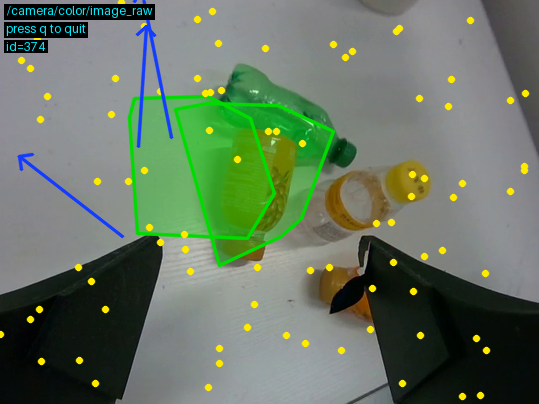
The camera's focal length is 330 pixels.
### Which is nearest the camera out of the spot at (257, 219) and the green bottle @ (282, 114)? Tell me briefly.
The spot at (257, 219).

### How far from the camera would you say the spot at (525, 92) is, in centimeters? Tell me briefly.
Estimated at 59.7 cm.

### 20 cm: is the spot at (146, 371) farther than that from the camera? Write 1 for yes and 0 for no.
1

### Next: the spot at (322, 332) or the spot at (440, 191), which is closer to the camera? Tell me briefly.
the spot at (322, 332)

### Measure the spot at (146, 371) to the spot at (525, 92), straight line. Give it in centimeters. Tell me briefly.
~74.4 cm

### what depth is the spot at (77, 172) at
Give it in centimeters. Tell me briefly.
Approximately 28.5 cm.

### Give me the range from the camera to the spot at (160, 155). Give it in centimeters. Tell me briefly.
31.6 cm, roughly.

